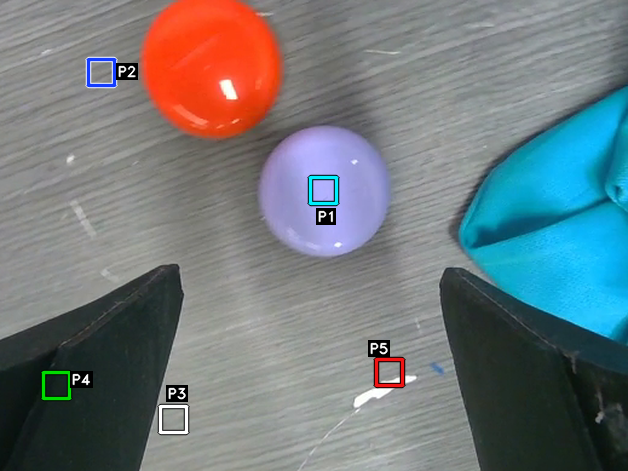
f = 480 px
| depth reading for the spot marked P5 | 0.215 meters. |
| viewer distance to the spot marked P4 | 0.082 meters. |
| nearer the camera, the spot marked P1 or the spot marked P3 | The spot marked P1. |
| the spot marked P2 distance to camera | 0.180 meters. |
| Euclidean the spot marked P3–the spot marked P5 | 0.103 meters. |
